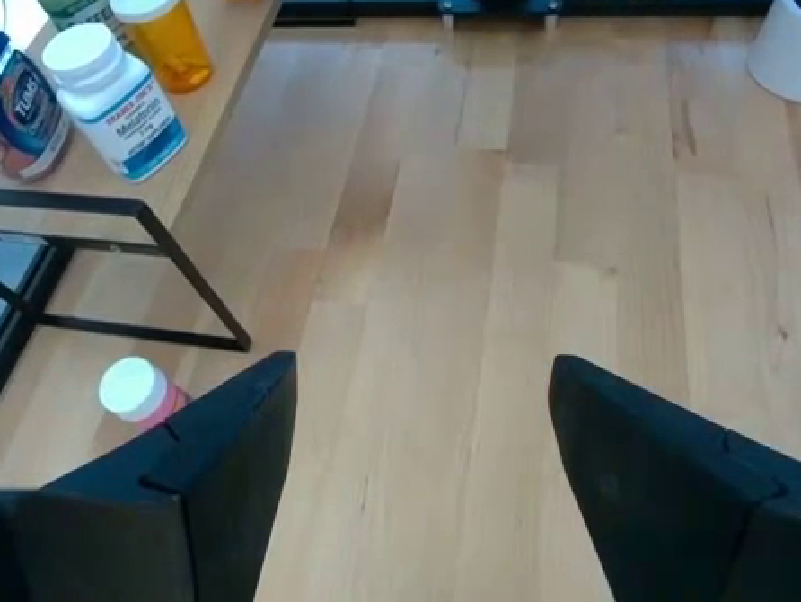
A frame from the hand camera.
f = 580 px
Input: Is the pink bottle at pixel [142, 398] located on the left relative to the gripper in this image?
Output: Yes.
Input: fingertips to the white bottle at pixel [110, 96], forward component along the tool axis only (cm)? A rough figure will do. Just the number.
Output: 23
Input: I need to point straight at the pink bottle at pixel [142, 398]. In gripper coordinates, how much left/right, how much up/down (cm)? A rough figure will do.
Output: 16 to the left / 14 down
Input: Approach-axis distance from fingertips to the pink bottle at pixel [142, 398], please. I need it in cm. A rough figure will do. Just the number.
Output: 22
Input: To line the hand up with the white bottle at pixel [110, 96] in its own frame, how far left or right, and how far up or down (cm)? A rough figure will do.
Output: 15 to the left / 4 up
